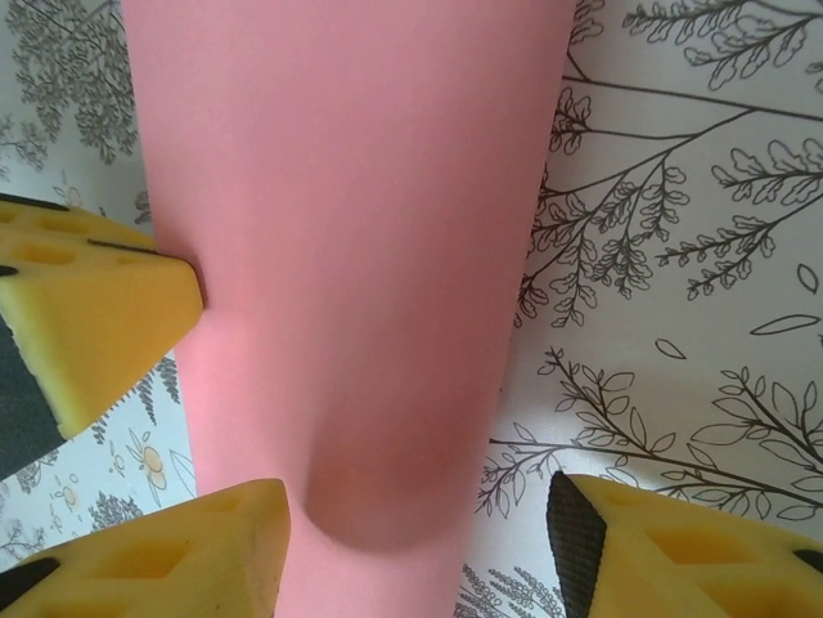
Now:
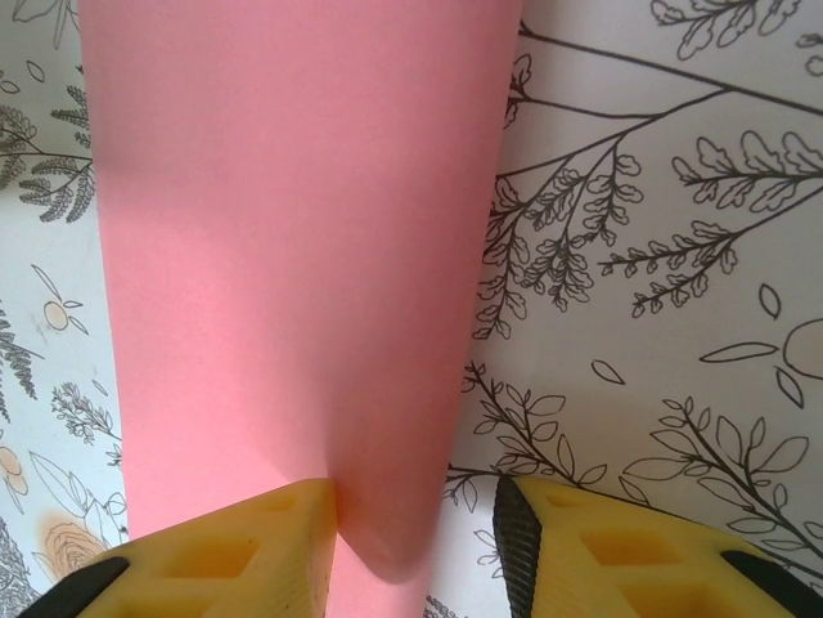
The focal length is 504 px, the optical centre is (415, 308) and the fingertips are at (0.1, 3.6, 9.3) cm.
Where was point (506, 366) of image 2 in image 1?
[581, 349]
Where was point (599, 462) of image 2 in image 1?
[668, 431]
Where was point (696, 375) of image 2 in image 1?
[748, 347]
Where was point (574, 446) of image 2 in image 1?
[644, 417]
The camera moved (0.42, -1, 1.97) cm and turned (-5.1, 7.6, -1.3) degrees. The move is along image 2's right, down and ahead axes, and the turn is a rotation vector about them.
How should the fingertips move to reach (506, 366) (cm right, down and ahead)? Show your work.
In image 1: (581, 349)
Lens distortion: small
Corrected for the turn = (581, 349) rotated by (5.1, -7.6, 1.3) degrees = (509, 306)
Disparity in y = 306 - 366 = -60 px
Pixels from centre = 306 - 308 = -2 px
Depth = (focal length × move down - pixels from centre × move ahead) / disparity = (504 × (-1) - (-2) × 1.97) / (-60) = (-504 - (-3.94)) / (-60) = -500.06 / (-60) = 8.3 cm
Right of the camera = (x - centre x) × depth / focal length = (506 - 415) × 8.3 / 504 = 1.5 cm
Down from the camera = (y - centre y) × depth / focal length = (366 - 308) × 8.3 / 504 = 1.0 cm
From the fingertips = (right, down, depth) - fingertips = (1.5, 1.0, 8.3) - (0.1, 3.6, 9.3) = (1.4, -2.6, -1.0) cm
If I closed now, would that point be between the fingertips? no
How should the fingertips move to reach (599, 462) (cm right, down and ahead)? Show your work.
In image 1: (668, 431)
Lens distortion: small
Corrected for the turn = (668, 431) rotated by (5.1, -7.6, 1.3) degrees = (583, 384)
Disparity in y = 384 - 462 = -78 px
Pixels from centre = 384 - 308 = 76 px
Depth = (focal length × move down - pixels from centre × move ahead) / disparity = (504 × (-1) - 76 × 1.97) / (-78) = (-504 - 149.72) / (-78) = -653.72 / (-78) = 8.4 cm
Right of the camera = (x - centre x) × depth / focal length = (599 - 415) × 8.4 / 504 = 3.1 cm
Down from the camera = (y - centre y) × depth / focal length = (462 - 308) × 8.4 / 504 = 2.6 cm
From the fingertips = (right, down, depth) - fingertips = (3.1, 2.6, 8.4) - (0.1, 3.6, 9.3) = (3.0, -1.0, -0.9) cm
If I closed now, would that point be between the fingertips? maybe
